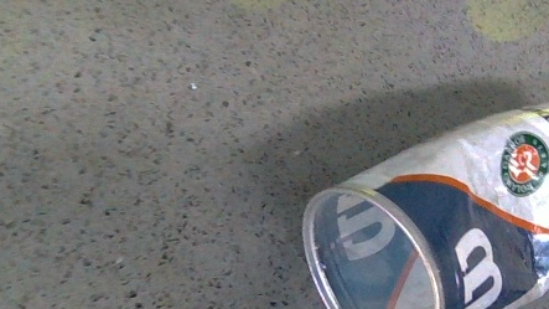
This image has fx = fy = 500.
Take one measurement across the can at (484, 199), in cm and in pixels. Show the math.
True size ~ 8.1 cm
Opposite edges: (451, 132), (533, 299)
Size in the image = sqrt((533 - 451)**2 + (299 - 132)**2) = 186 px
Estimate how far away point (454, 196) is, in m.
0.189
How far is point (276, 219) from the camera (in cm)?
22.8
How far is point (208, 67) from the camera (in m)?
0.228
